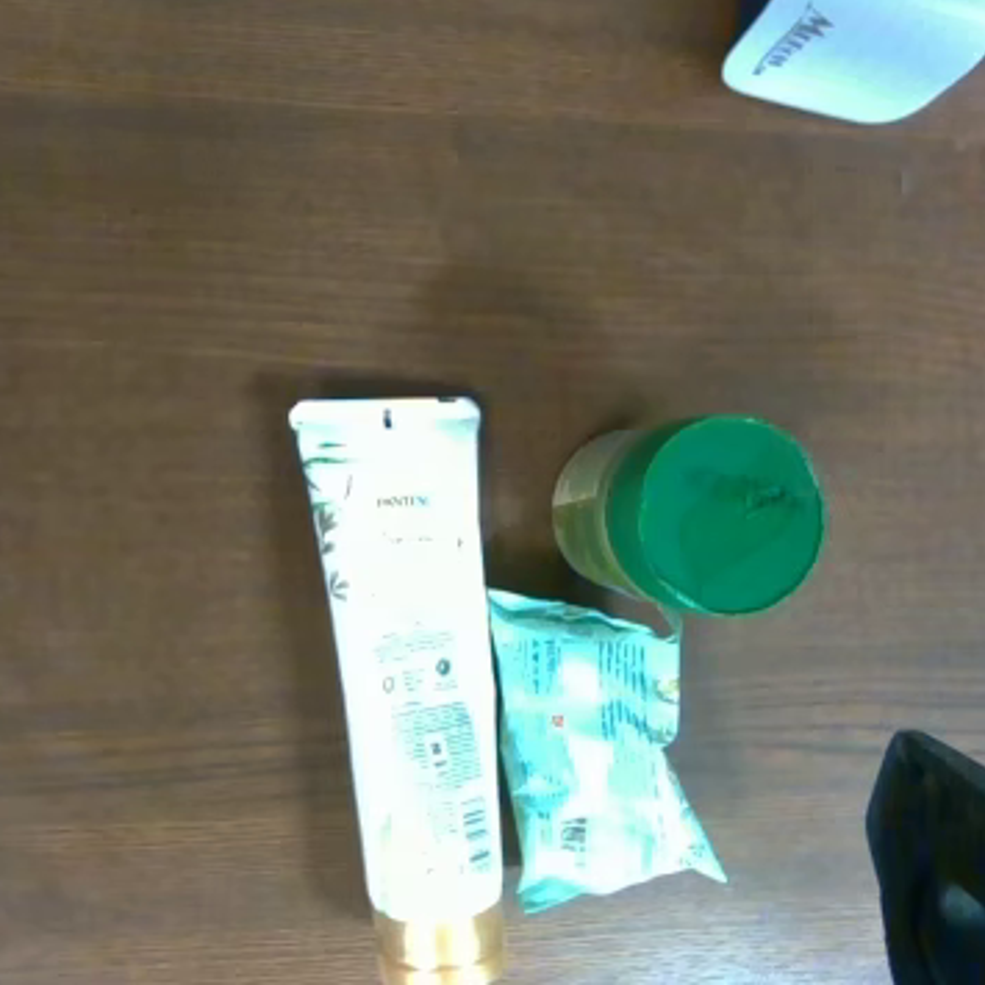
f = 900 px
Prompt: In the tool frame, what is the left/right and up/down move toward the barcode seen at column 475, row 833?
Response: About 1.5 in right and 7.1 in down.

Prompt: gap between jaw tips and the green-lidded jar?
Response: Looks like 8.7 in.

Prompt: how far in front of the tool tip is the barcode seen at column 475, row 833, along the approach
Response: 6.4 in or so.

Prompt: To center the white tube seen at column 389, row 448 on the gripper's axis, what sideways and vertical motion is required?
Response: You'd move 0.3 in right and 2.5 in down.

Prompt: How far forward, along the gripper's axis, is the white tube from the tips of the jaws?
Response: Close to 9.5 in.

